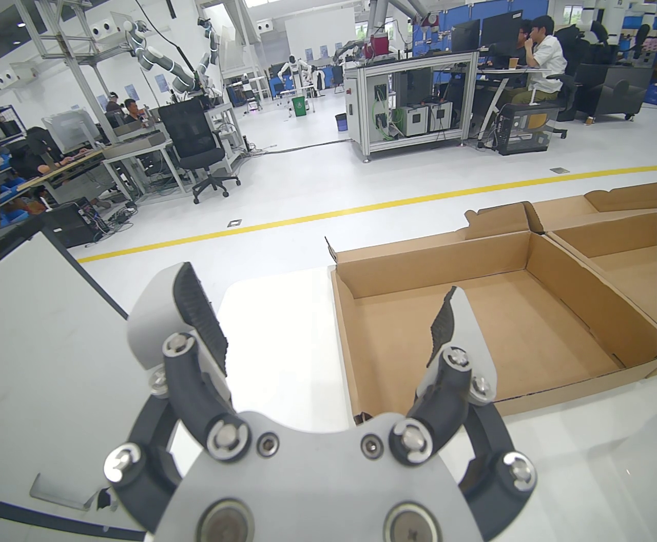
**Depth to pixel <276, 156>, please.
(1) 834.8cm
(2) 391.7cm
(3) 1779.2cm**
2

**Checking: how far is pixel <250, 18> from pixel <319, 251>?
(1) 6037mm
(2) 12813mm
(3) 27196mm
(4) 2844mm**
1

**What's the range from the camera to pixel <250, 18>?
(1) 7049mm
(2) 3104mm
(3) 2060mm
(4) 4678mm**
4

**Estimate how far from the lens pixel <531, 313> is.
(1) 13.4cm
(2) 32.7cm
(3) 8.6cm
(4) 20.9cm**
2

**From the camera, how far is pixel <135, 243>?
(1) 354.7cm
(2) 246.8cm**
2

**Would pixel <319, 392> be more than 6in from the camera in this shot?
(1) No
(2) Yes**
2

